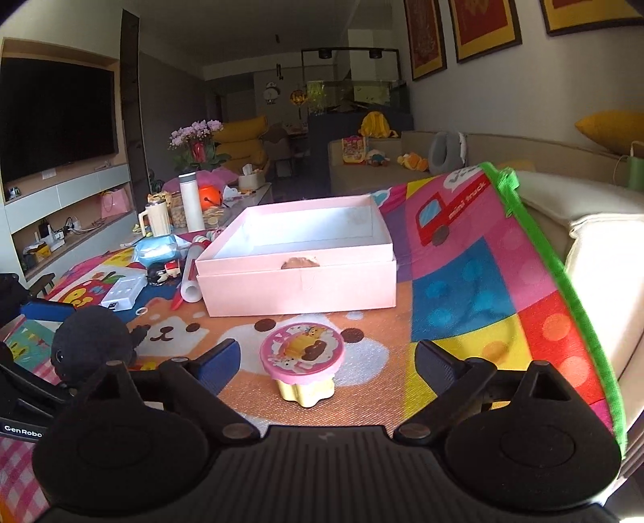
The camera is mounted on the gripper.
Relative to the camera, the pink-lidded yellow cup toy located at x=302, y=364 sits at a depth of 7 inches.
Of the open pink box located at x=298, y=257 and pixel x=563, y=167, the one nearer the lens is the open pink box located at x=298, y=257.
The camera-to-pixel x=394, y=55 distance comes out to 98 inches.
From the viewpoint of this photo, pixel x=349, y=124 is 98 inches away.
